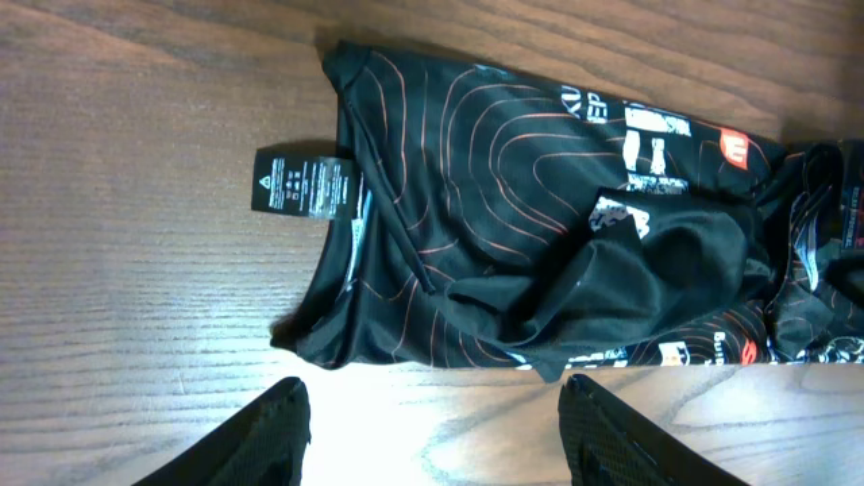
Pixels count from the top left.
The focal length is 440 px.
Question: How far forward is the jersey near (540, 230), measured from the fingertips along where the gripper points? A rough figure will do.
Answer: Approximately 16 cm

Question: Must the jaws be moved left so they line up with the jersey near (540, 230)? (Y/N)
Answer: N

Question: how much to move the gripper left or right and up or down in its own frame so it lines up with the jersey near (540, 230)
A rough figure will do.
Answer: Right 6 cm, then down 3 cm

